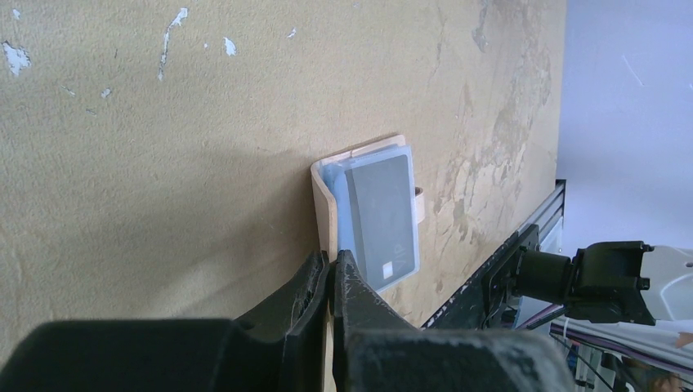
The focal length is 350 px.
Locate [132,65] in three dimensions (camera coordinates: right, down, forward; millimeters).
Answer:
(-78, -48, 124)

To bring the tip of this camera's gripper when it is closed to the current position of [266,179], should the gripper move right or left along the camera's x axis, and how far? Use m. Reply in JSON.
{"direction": "left", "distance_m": 0.034}

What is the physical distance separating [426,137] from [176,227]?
0.202 meters

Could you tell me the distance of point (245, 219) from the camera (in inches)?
6.55

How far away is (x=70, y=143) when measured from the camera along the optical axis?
11.4cm

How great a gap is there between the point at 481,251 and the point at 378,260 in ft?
0.725

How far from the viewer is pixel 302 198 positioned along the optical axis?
192mm

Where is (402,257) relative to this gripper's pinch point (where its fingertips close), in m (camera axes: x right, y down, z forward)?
(0.043, 0.016, 0.097)

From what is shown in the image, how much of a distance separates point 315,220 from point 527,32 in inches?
15.96

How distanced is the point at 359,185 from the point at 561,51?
0.544m

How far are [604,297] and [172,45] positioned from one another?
0.449 meters

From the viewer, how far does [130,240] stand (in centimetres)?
13.0

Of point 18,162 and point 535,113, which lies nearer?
point 18,162

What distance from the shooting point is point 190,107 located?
0.141 m

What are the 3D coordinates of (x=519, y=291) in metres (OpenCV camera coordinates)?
(0.219, 0.121, 0.457)

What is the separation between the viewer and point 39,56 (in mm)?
106

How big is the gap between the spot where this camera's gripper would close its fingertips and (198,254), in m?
0.058

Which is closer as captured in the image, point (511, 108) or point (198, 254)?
point (198, 254)

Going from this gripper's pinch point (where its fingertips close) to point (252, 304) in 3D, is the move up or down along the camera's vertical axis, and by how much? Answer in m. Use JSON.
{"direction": "down", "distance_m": 0.027}

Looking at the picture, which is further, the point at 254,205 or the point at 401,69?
the point at 401,69

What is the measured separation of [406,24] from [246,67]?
0.137 m

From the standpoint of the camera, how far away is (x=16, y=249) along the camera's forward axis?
0.107 m

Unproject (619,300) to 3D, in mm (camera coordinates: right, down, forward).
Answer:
(280, 106, 364)

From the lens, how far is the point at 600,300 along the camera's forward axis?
0.376 m

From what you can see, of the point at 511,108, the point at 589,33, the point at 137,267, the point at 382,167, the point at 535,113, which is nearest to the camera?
the point at 137,267

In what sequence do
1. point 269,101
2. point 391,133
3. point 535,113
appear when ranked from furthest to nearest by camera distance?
point 535,113
point 391,133
point 269,101

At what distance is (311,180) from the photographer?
195mm
